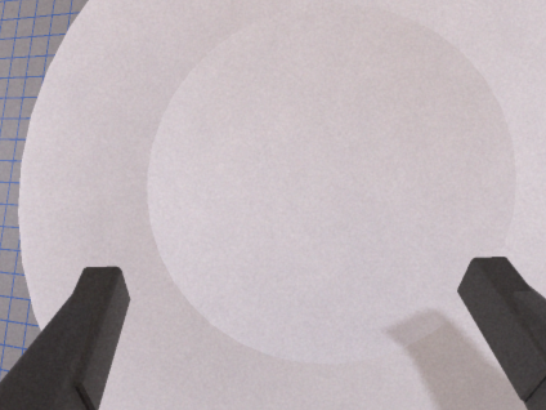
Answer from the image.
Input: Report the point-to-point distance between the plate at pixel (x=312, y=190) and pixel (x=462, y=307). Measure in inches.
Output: About 2.3in apart.
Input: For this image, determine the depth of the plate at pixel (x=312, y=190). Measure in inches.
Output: The plate at pixel (x=312, y=190) sits about 5.2in away.
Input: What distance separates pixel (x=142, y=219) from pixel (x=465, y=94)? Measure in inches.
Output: Best guess: 4.8in.
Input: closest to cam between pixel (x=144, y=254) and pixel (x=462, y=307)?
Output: Pixel (x=462, y=307) is in front.
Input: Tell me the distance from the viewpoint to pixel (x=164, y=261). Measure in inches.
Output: Estimated at 5.6in.
